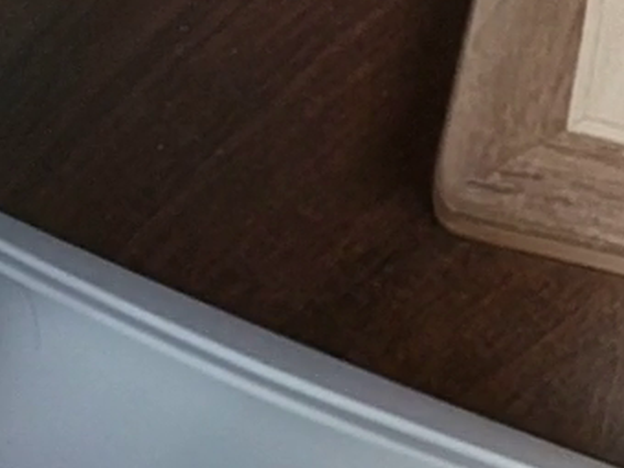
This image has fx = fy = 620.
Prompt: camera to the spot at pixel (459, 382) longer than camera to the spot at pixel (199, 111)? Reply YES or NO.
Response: NO.

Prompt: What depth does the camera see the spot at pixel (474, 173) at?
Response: Approx. 10.9 centimeters.

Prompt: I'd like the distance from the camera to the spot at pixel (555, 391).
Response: Approx. 12.2 centimeters.

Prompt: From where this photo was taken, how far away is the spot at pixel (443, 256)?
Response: Approx. 13.2 centimeters.

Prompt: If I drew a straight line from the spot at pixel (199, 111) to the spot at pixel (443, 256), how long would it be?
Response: Approx. 6.9 centimeters.

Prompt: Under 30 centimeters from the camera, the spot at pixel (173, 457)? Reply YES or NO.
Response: YES.

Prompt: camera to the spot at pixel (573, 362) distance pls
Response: Approx. 12.3 centimeters.

